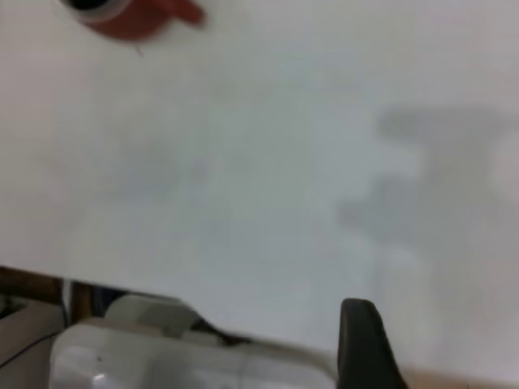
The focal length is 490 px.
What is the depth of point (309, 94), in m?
0.459
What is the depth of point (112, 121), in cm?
49.9
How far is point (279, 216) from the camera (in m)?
0.476
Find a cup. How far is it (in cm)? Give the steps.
Position in the image: (119, 19)
Opposite edges: (76, 20), (203, 20)
Apparent size = 203 - 76 = 127 px
Real size: about 11.7 cm
Distance = focal length * real size / apparent size = 490 * 11.7 / 127 = 45.1 cm
